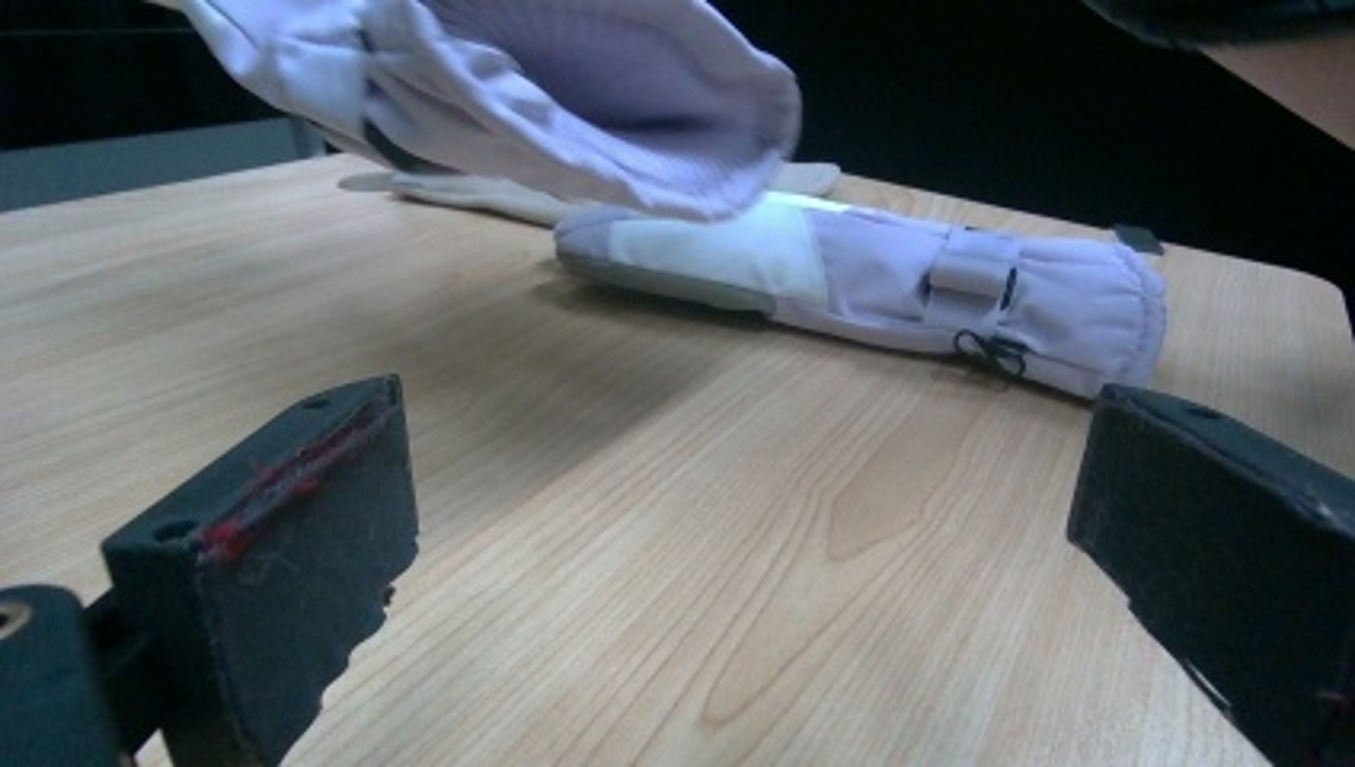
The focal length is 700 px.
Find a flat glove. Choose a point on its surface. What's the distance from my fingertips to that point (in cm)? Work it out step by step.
Where the fingertips would meet: pixel (736, 429), depth ≈ 11.4 cm
Flat glove: pixel (893, 279), depth ≈ 26.5 cm
Ahead = object depth − fingertip depth = 26.5 − 11.4 = 15.1 cm
Right of the fingertips ≈ 7.3 cm
Down from the fingertips ≈ -4.7 cm
Total distance = √(ahead² + right² + down²) = √(15.1² + 7.3² + (-4.7)²) = 17.4 cm
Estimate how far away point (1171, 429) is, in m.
0.076
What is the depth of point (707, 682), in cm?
14.9
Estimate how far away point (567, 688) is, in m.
0.146
